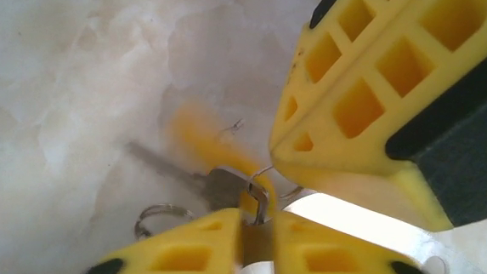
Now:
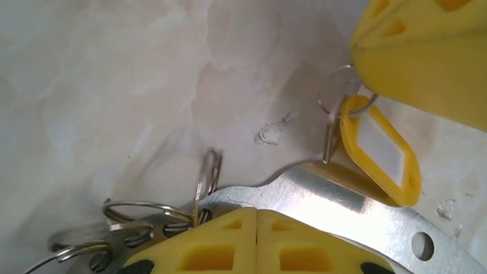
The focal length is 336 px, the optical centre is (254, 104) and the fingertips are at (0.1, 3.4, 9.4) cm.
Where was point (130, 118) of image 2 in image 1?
[108, 134]
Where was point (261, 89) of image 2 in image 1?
[215, 101]
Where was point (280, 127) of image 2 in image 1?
[232, 131]
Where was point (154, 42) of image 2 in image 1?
[124, 71]
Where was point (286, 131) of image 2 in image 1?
[238, 135]
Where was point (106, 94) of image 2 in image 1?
[88, 117]
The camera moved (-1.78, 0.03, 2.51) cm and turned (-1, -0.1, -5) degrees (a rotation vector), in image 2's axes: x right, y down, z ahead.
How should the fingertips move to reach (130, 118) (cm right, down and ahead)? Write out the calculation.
Same point in image 1: (108, 134)
Lens distortion: small
Without the rotation = (108, 134) rotated by (1, 0.1, 5) degrees = (107, 115)
Disparity in x = 107 - 130 = -23 px
Pixels from centre = 107 - 254 = -147 px
Depth = (focal length · move right - pixels from centre · move ahead) / disparity = (336 · (-1.78) - (-147) · 2.51) / (-23) = (-598.08 - (-368.97)) / (-23) = -229.11 / (-23) = 10.0 cm
Right of the camera = (x - centre x) · depth / focal length = (130 - 254) · 10.0 / 336 = -3.7 cm
Down from the camera = (y - centre y) · depth / focal length = (118 - 104) · 10.0 / 336 = 0.4 cm
Offset = (right, down, depth) - fingertips = (-3.7, 0.4, 10.0) - (0.1, 3.4, 9.4) = (-3.8, -3.0, 0.6) cm
Would the fingertips close on that exact spot? no
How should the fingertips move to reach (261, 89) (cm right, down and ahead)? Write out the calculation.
Same point in image 1: (215, 101)
Lens distortion: small
Without the rotation = (215, 101) rotated by (1, 0.1, 5) degrees = (216, 92)
Disparity in x = 216 - 261 = -45 px
Pixels from centre = 216 - 254 = -38 px
Depth = (focal length · move right - pixels from centre · move ahead) / disparity = (336 · (-1.78) - (-38) · 2.51) / (-45) = (-598.08 - (-95.38)) / (-45) = -502.7 / (-45) = 11.2 cm
Right of the camera = (x - centre x) · depth / focal length = (261 - 254) · 11.2 / 336 = 0.2 cm
Down from the camera = (y - centre y) · depth / focal length = (89 - 104) · 11.2 / 336 = -0.5 cm
Offset = (right, down, depth) - fingertips = (0.2, -0.5, 11.2) - (0.1, 3.4, 9.4) = (0.1, -3.9, 1.8) cm
Would the fingertips close on that exact spot? no
